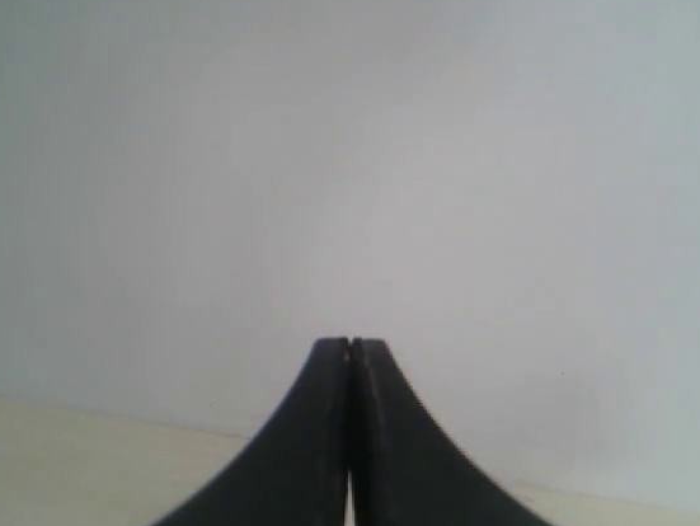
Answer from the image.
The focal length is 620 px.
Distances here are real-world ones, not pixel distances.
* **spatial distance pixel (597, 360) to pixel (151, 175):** 56.2 centimeters
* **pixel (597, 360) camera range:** 77.4 centimeters
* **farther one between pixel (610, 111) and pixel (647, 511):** pixel (647, 511)
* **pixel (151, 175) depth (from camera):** 65.3 centimeters
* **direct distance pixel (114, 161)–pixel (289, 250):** 20.4 centimeters
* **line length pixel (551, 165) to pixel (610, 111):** 8.1 centimeters
